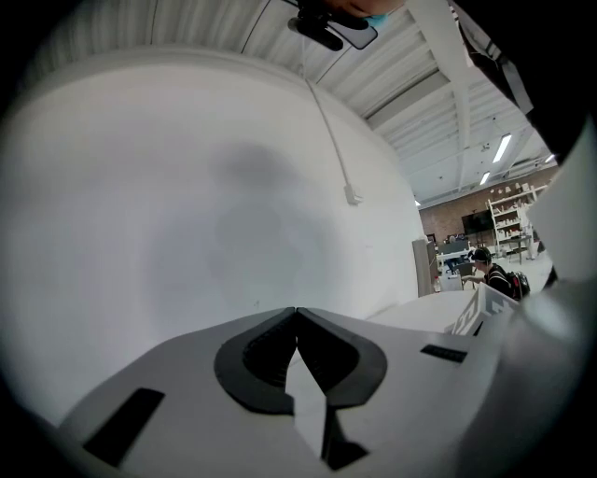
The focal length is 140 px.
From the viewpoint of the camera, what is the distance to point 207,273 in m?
0.29

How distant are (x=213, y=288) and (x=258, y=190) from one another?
0.968 feet

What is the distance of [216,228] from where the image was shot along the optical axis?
0.32m

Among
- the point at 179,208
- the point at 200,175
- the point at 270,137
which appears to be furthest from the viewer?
the point at 270,137

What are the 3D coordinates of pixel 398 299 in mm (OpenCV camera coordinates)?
(696, 420, 808)

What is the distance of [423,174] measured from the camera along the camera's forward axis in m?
2.56

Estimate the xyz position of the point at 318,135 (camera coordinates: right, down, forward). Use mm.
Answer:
(109, -544, 646)

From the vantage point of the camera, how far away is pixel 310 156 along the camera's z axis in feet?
1.86

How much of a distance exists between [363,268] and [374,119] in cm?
183.4

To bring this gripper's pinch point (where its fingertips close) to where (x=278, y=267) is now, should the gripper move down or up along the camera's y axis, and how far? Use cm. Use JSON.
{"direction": "down", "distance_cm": 2.9}

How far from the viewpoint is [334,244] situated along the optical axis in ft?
1.76

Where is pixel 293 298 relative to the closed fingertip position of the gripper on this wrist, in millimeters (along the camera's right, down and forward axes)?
(-22, 124, 290)

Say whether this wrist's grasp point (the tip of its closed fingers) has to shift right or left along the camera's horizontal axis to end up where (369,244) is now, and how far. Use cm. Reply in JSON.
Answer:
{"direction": "right", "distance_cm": 36.7}

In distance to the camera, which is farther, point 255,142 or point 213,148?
point 255,142

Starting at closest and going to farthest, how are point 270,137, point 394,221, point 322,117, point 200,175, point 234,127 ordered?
point 200,175
point 234,127
point 270,137
point 322,117
point 394,221

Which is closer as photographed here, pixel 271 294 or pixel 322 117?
pixel 271 294

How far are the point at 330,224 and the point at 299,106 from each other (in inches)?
28.17

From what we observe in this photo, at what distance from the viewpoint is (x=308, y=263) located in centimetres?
45.1

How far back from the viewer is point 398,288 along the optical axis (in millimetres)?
825

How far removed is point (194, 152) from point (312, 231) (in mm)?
449

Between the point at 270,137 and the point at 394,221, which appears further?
the point at 394,221

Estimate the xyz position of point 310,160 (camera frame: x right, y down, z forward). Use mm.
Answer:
(53, -339, 561)

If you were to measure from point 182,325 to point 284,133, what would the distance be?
73.4 centimetres

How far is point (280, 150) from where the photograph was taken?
48.2 centimetres

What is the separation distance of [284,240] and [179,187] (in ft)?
1.07

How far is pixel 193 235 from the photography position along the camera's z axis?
0.29m

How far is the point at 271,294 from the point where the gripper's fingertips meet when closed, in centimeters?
28.7
